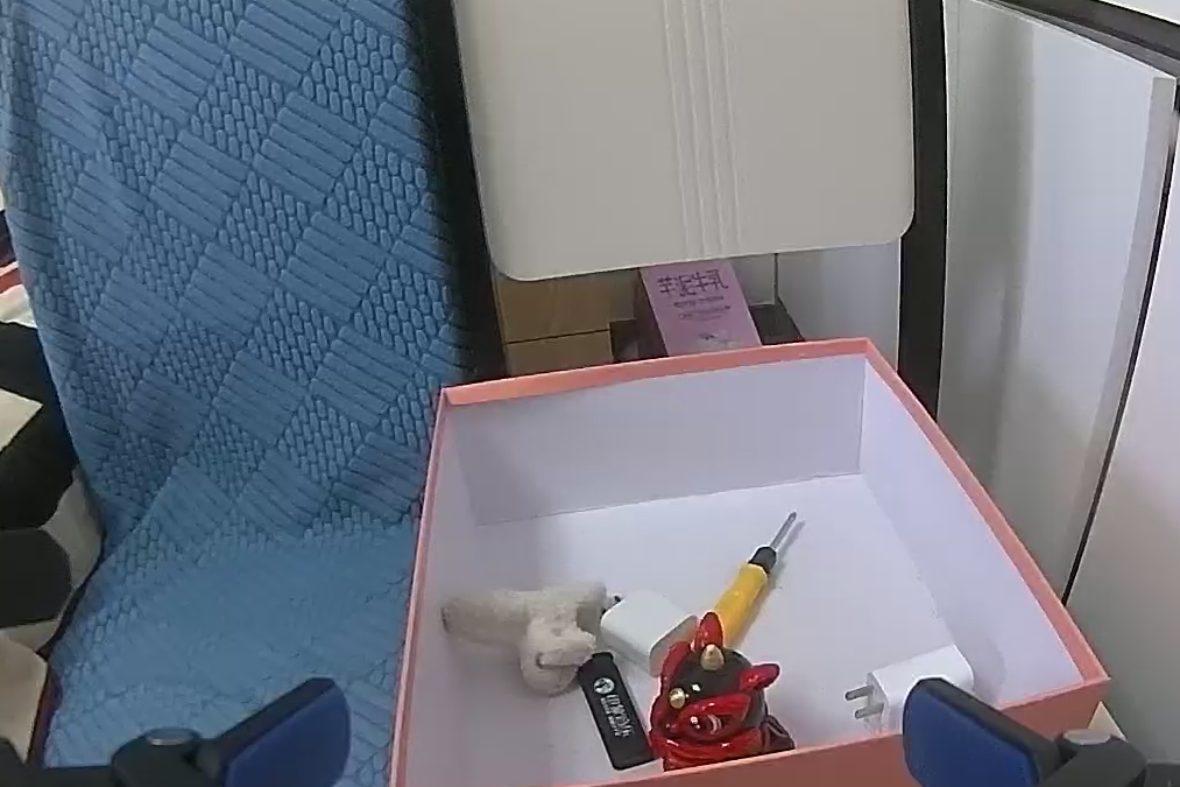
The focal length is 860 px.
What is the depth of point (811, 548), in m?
0.592
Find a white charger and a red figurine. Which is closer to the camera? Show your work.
White charger: at (882, 697), depth ≈ 47.3 cm
Red figurine: at (707, 714), depth ≈ 39.6 cm
Depths: 39.6 < 47.3
Answer: red figurine
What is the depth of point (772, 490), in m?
0.648
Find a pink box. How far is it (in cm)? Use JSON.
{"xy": [629, 477], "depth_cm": 63.8}
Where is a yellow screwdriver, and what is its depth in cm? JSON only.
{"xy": [746, 587], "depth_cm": 54.3}
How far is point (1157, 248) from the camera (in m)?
0.447
